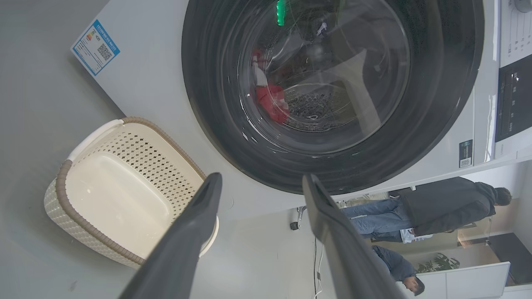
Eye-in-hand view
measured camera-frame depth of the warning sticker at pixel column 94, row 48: 0.381 meters
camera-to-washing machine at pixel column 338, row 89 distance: 0.404 meters
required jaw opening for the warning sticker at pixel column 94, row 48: 0.067 meters
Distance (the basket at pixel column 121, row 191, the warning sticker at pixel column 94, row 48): 0.297 meters
